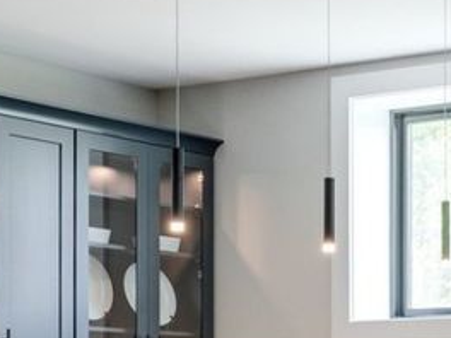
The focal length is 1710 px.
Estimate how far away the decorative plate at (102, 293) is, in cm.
647.3
